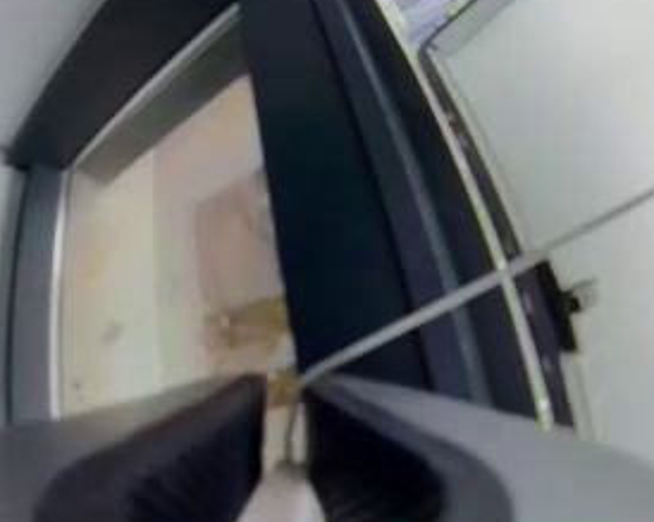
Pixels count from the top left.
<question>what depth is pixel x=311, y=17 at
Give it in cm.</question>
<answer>18.9 cm</answer>
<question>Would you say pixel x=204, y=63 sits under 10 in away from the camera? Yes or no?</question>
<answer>no</answer>
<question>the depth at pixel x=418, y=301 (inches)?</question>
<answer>5.6 in</answer>
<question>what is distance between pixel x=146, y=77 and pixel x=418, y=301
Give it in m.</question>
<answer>0.529 m</answer>
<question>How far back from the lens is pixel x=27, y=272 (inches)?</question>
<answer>20.6 in</answer>
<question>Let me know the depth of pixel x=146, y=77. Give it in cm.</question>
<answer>45.6 cm</answer>
